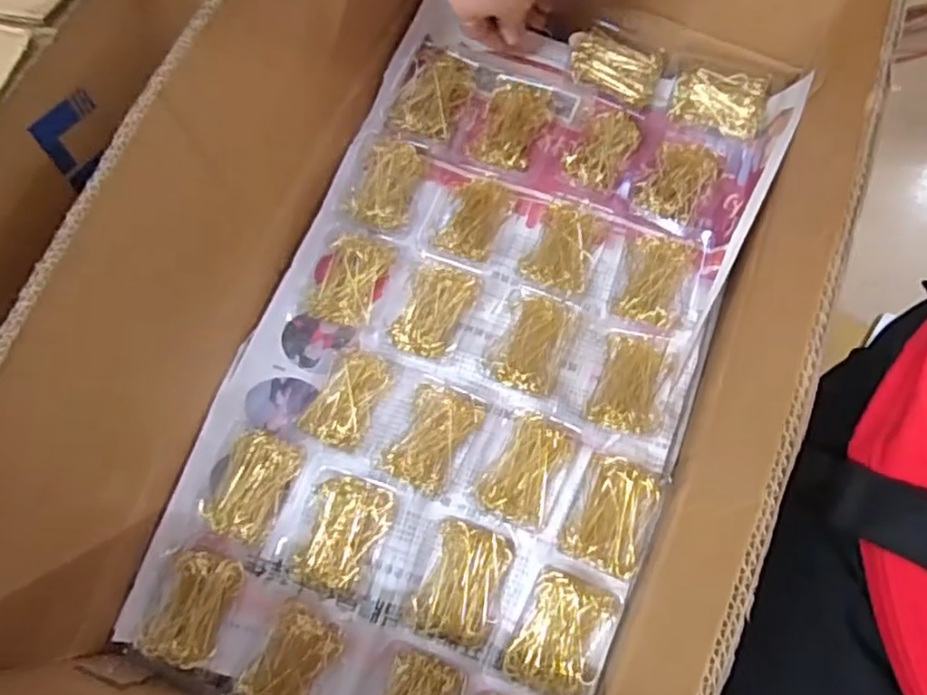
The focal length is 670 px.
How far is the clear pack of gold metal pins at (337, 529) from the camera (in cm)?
43.6
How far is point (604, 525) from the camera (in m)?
0.423
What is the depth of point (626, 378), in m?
0.466
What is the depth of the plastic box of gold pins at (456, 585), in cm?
43.6
